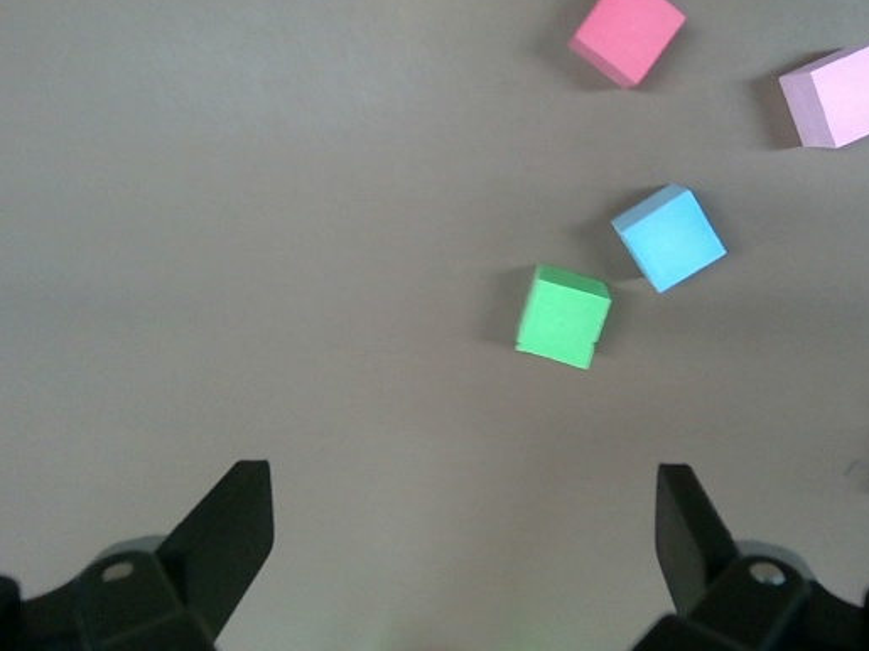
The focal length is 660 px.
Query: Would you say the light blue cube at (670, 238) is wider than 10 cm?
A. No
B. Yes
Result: A
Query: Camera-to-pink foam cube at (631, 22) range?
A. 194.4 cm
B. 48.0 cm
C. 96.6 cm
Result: B
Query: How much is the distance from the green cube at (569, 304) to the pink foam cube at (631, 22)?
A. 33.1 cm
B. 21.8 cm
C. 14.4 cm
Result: B
